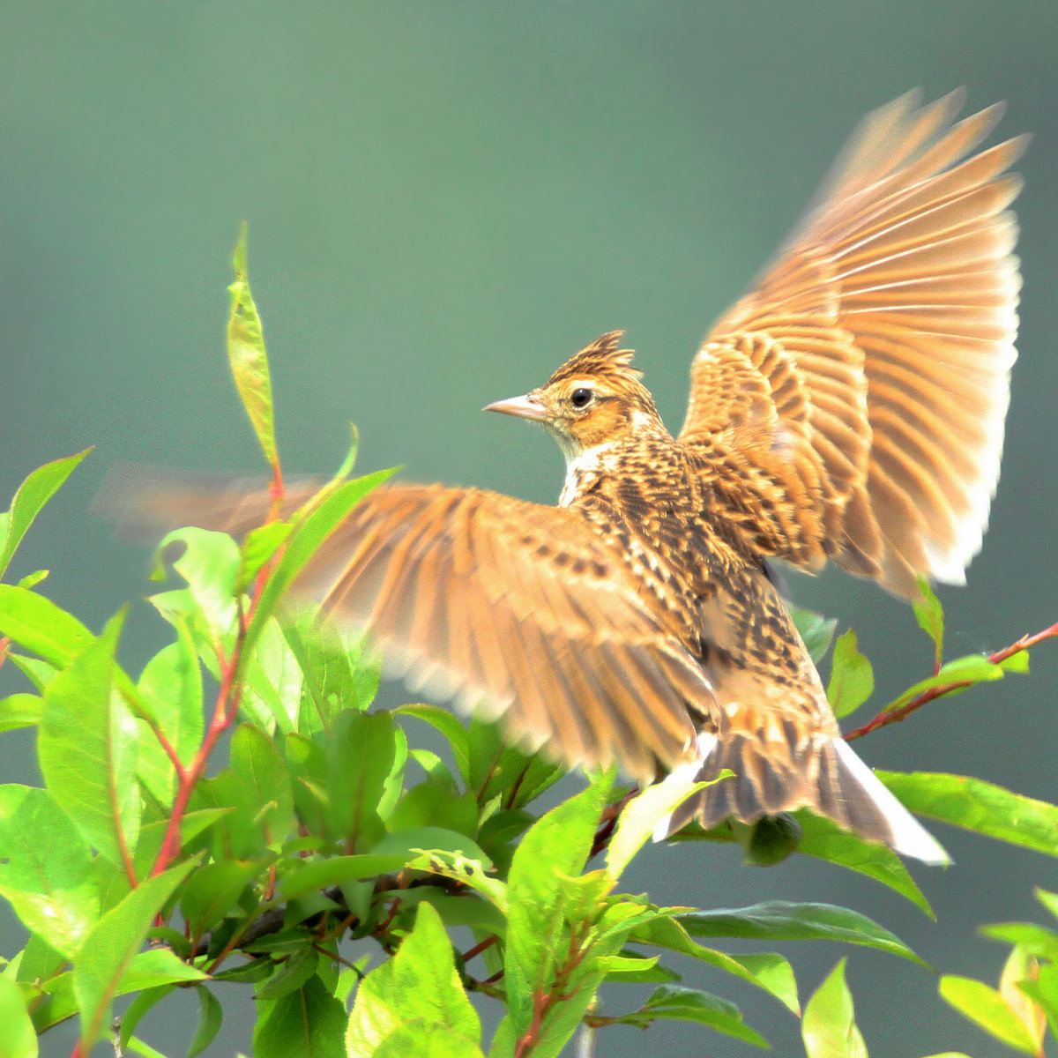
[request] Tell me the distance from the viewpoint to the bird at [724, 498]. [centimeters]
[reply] approx. 51.0 cm
